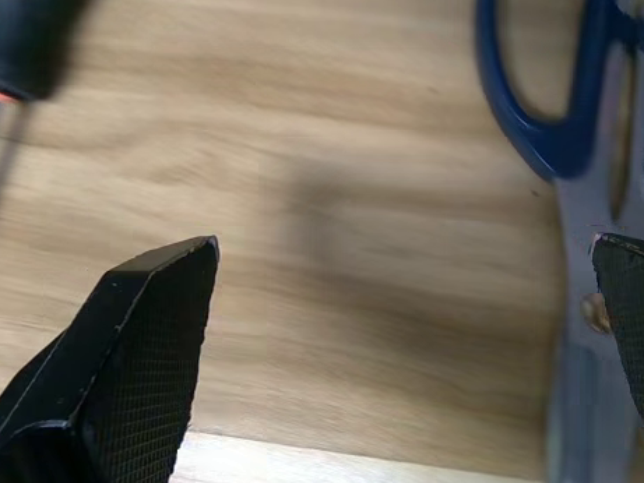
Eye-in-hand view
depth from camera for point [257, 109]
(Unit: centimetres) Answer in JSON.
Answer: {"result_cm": 15.2}
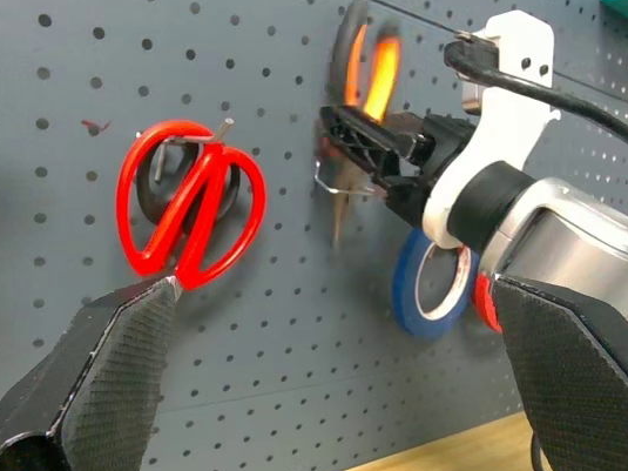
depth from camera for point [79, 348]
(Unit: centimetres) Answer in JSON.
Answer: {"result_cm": 6.7}
